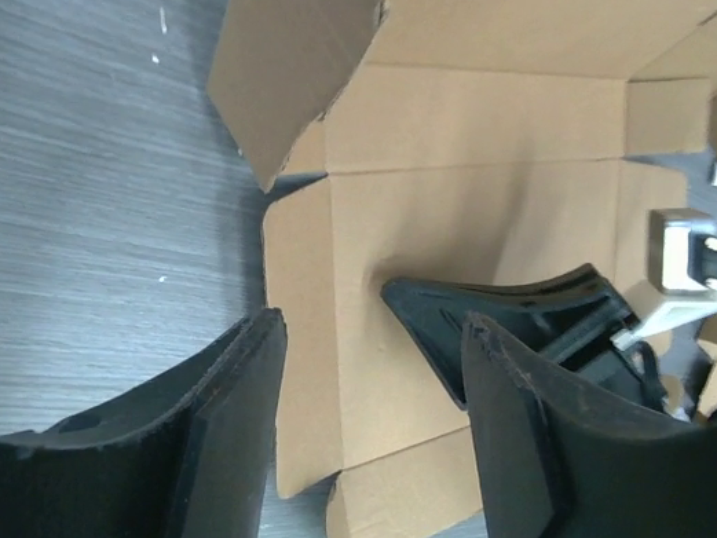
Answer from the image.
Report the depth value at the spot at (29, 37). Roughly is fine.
Roughly 22 centimetres
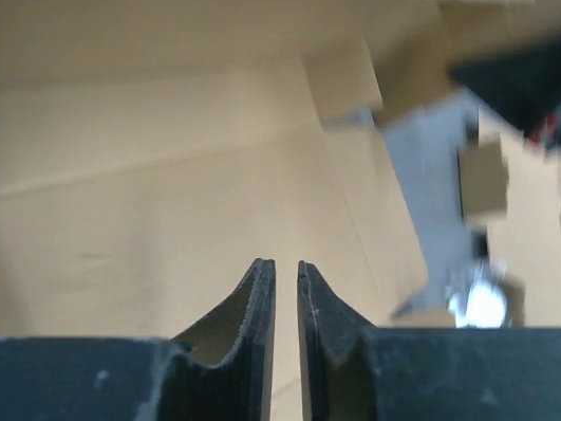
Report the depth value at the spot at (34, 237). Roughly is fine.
Roughly 24 centimetres
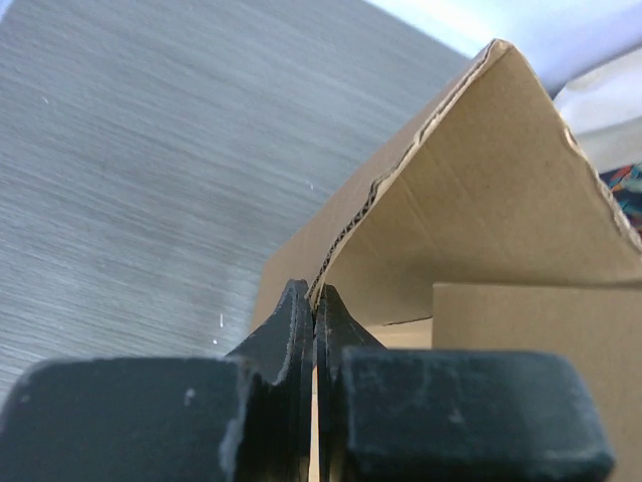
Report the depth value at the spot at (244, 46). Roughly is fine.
Roughly 37 centimetres
